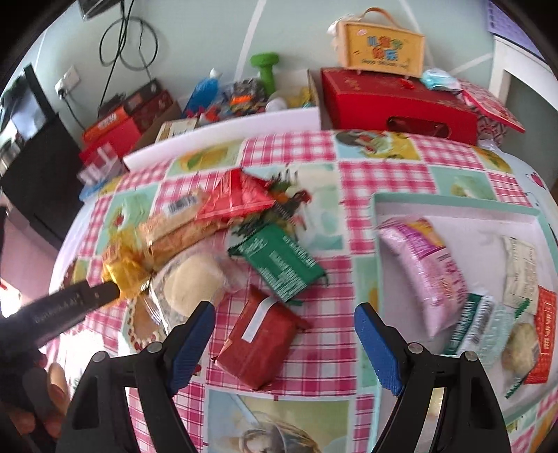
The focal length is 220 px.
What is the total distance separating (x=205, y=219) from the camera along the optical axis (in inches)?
7.12

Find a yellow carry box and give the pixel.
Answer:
(380, 45)

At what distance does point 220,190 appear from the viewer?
7.14 inches

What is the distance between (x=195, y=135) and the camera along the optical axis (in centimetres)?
30.3

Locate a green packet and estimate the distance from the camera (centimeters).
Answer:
(283,265), 16.4 centimeters

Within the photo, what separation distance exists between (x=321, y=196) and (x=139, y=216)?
24.5cm

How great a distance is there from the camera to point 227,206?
17.8cm

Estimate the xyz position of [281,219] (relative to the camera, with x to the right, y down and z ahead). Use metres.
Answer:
(-0.001, -0.026, 0.216)

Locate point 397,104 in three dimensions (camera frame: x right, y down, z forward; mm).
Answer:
(201, -251, 277)

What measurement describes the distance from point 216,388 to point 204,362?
2.5 centimetres

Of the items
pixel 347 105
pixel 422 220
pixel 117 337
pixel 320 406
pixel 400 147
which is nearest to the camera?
pixel 320 406

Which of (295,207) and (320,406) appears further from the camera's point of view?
(295,207)

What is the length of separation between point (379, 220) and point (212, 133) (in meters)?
0.282

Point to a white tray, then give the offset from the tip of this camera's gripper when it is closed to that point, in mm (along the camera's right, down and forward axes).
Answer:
(453, 209), offset (179, -75, 42)

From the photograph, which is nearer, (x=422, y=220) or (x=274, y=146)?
(x=422, y=220)

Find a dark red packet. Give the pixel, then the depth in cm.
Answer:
(262, 338), 13.0 cm

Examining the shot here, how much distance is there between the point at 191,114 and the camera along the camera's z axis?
427 mm

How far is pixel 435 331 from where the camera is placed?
111mm

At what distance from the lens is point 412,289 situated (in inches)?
6.08

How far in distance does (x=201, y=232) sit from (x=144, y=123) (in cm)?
44.6

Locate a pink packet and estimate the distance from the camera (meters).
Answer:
[425,272], 0.125 meters

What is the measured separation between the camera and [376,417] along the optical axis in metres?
0.100
